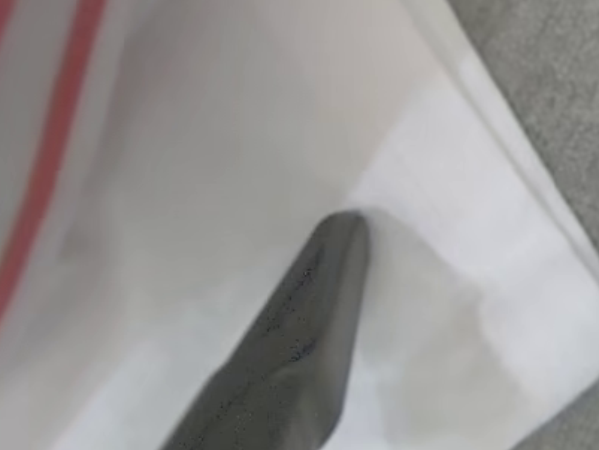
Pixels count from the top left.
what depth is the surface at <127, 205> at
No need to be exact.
4 inches.

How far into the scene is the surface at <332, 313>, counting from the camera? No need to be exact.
3 inches.

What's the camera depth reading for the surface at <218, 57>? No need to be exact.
4 inches.

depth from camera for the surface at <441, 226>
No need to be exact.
4 inches.

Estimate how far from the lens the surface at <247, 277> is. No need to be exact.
4 inches.

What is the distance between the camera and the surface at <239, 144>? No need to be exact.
4 inches.

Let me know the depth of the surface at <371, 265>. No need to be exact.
4 inches.

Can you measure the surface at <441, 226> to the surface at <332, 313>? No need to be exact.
1 inch.

